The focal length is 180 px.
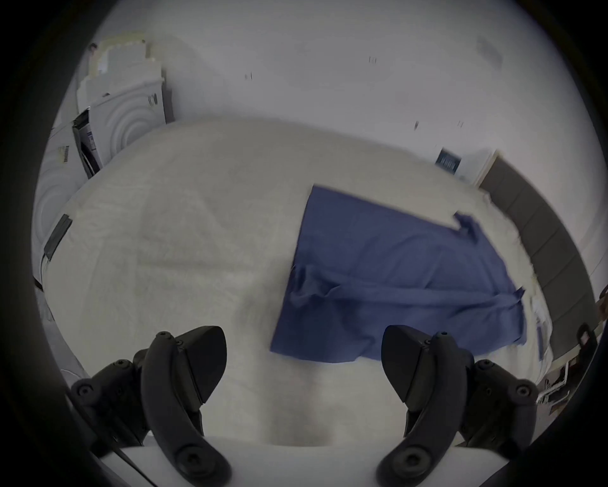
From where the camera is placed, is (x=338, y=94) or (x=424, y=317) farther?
(x=338, y=94)

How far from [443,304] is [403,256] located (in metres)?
0.118

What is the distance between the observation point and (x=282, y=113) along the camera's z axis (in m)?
0.840

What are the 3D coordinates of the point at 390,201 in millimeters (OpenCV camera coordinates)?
(212, -105, 406)

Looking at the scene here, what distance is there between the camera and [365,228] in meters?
0.324

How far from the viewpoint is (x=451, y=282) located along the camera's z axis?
273mm

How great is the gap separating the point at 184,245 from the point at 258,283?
141 mm

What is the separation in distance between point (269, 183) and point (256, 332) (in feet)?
0.986

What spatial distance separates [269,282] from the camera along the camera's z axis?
23.5 cm

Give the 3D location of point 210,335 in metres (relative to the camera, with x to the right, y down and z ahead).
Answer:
(-0.050, 0.049, 0.080)

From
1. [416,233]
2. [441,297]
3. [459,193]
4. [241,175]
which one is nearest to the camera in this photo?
[441,297]

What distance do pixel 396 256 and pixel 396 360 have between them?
247 millimetres

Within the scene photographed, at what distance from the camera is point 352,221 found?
1.082 feet

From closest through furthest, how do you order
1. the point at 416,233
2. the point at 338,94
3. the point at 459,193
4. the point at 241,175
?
the point at 416,233
the point at 241,175
the point at 459,193
the point at 338,94

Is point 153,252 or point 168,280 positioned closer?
point 168,280

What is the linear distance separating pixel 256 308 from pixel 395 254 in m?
0.244

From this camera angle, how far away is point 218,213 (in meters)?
0.299

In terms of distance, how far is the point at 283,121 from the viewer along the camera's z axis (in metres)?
0.874

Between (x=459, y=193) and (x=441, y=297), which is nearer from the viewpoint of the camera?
(x=441, y=297)

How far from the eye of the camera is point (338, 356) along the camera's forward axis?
18.6 centimetres

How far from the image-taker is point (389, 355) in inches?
3.25

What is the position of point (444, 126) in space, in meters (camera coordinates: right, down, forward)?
(0.802, -0.675, 0.675)

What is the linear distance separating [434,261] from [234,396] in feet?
1.296
